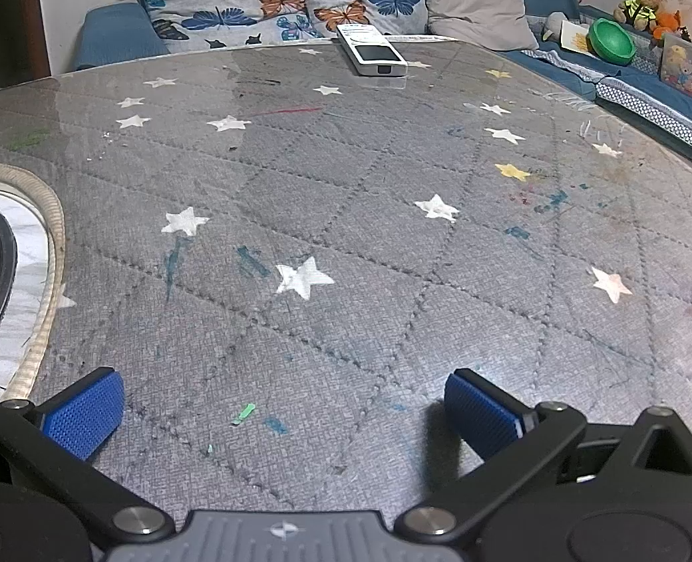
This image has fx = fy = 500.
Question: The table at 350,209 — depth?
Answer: About 24.7 cm

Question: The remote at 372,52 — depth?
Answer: About 44.9 cm

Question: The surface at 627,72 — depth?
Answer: About 199.6 cm

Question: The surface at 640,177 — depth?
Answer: About 31.6 cm

